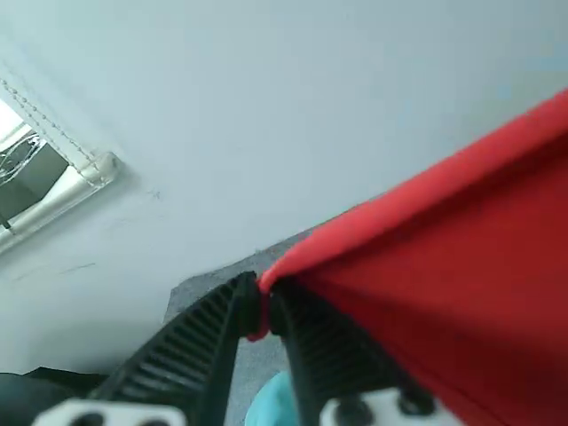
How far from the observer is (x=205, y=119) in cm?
55.8

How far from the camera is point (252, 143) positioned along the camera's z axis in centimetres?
57.5

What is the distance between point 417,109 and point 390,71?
2.59 inches

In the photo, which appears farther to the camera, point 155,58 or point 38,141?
point 38,141

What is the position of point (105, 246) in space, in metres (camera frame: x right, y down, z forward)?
(-0.313, 0.058, 0.710)

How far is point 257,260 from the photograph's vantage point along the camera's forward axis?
65.5cm

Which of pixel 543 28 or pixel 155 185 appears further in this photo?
pixel 155 185

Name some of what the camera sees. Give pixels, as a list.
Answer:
- red shirt (443, 267)

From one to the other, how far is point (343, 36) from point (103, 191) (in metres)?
0.428

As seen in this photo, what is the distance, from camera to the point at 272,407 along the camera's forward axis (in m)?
0.363

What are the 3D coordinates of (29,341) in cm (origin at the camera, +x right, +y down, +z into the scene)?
(-57.3, 28.9, 91.0)

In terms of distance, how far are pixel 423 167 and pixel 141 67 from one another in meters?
0.408

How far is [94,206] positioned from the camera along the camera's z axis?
65.7cm

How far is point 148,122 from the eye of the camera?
1.852 ft

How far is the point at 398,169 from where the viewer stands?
0.584 meters

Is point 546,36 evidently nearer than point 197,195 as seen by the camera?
Yes

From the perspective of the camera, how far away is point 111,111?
55.4cm

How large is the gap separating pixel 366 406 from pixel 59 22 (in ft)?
1.854
